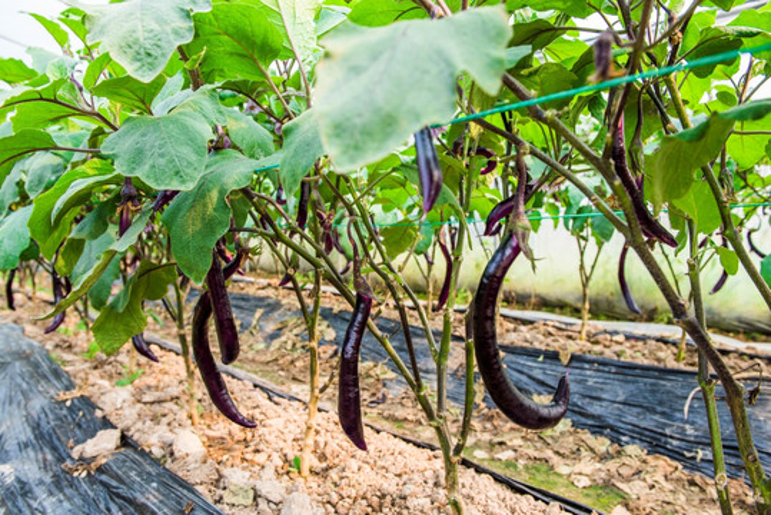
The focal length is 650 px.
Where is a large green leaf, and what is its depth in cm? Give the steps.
Position in the image: (402, 79)
Edges: (319, 125), (507, 22)
Span in the image = sqrt((507 - 319)^2 + (125 - 22)^2) = 214 px
Actual span ≈ 18.8 cm
Depth = focal length * actual span / span in the image = 650 * 18.8 / 214 = 57.1 cm
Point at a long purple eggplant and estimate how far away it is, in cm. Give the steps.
Position in the image: (492, 351)
Edges: (488, 262), (529, 428)
Span in the image = sqrt((529 - 488)^2 + (428 - 262)^2) = 171 px
Actual span ≈ 21.7 cm
Depth = focal length * actual span / span in the image = 650 * 21.7 / 171 = 82.5 cm
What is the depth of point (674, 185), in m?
0.77
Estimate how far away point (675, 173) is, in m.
0.76
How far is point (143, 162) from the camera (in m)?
0.85
